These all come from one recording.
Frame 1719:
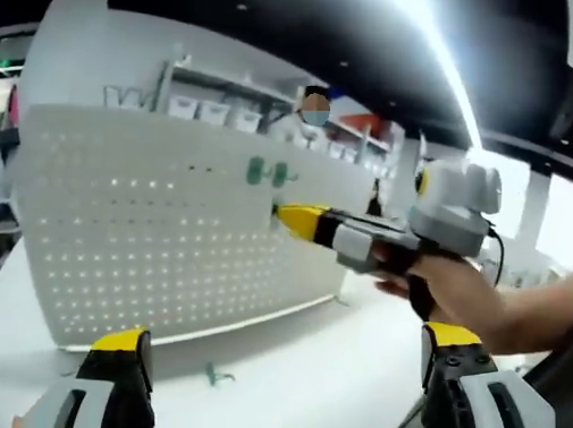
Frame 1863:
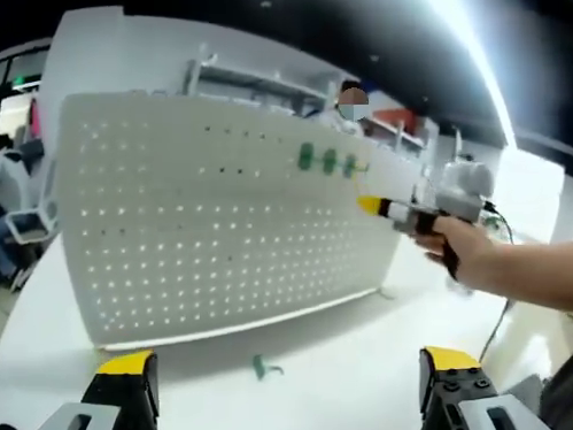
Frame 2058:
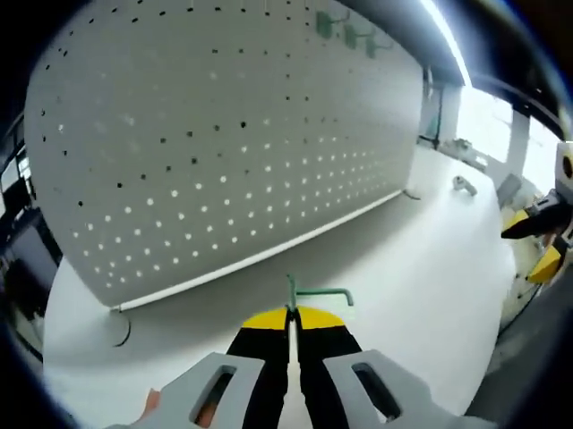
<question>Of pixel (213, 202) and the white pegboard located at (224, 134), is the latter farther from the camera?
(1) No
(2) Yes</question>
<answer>1</answer>
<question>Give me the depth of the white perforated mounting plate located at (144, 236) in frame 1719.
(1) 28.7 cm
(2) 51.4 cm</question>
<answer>1</answer>
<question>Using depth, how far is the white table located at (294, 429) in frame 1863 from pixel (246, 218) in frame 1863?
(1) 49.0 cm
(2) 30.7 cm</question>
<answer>2</answer>
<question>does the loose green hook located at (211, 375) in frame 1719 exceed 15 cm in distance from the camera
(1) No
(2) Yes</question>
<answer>2</answer>
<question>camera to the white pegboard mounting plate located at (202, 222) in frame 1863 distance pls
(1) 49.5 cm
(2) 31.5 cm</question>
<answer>2</answer>
